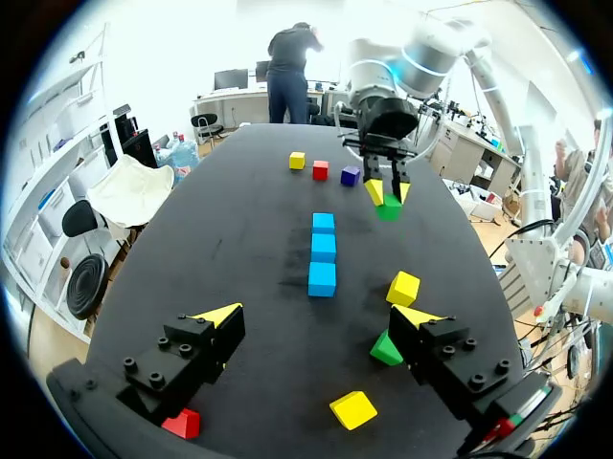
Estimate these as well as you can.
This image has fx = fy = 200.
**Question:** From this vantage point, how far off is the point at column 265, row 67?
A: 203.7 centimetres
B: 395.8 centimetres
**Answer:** A

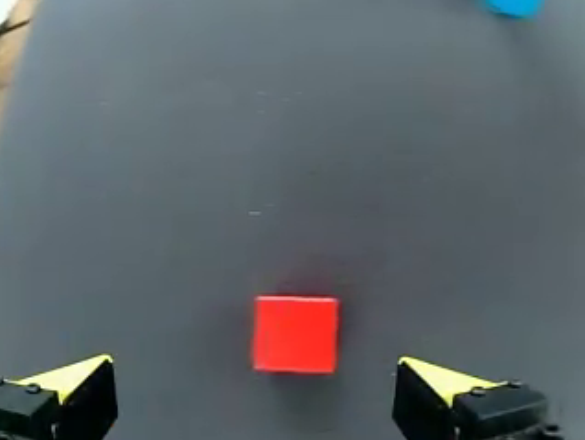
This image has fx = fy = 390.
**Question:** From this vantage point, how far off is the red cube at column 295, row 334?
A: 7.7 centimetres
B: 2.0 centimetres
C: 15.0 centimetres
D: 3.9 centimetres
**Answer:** C

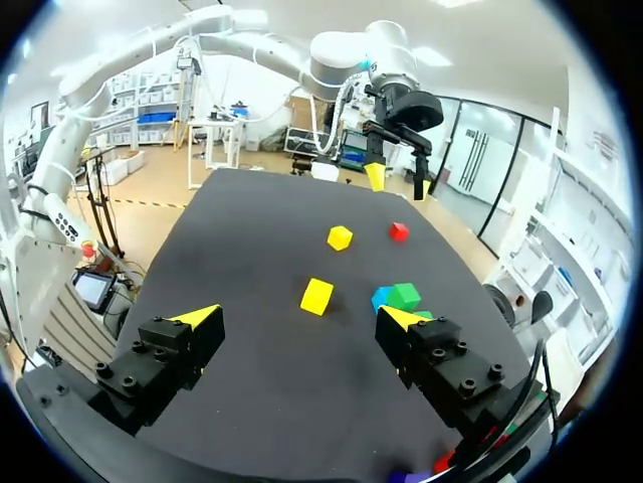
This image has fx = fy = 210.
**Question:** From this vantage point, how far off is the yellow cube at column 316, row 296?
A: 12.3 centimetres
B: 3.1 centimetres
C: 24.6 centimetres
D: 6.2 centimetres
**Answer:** C

